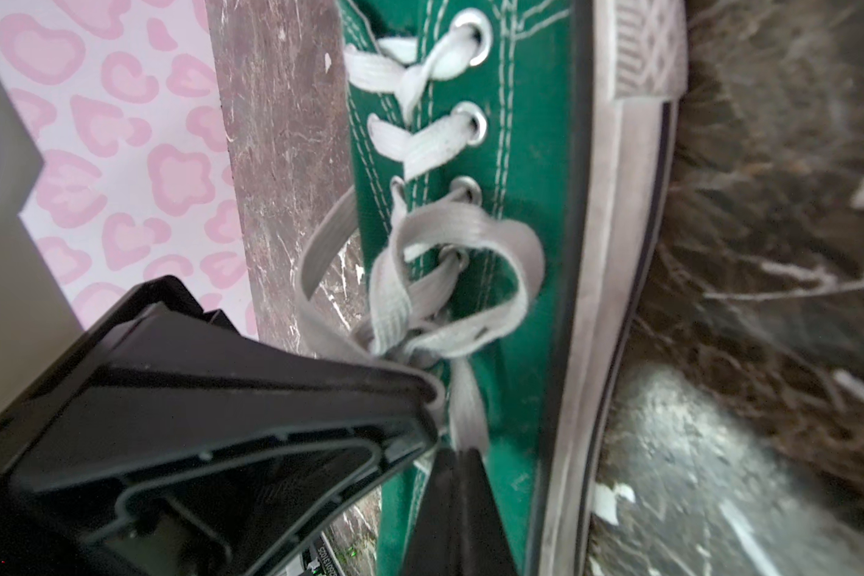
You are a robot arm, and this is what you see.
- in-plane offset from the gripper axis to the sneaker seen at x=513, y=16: right by 1.2 cm, then up by 8.8 cm
